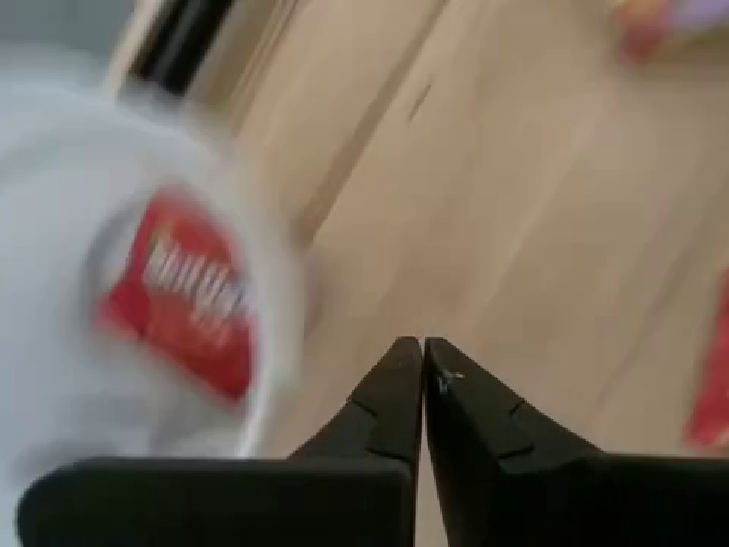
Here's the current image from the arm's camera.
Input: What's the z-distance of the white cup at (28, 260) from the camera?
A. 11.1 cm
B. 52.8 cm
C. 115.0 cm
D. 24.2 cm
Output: D. 24.2 cm
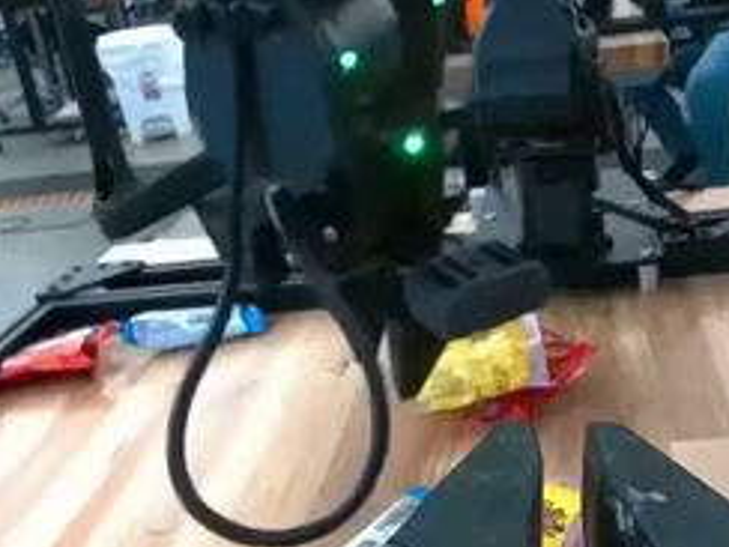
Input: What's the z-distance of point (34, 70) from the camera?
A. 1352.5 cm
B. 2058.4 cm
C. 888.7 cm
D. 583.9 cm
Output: D. 583.9 cm
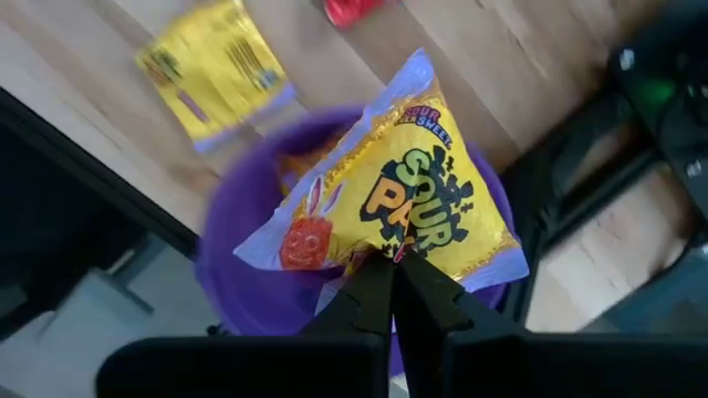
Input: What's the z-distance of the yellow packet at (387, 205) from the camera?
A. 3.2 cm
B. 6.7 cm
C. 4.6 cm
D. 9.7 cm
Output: D. 9.7 cm
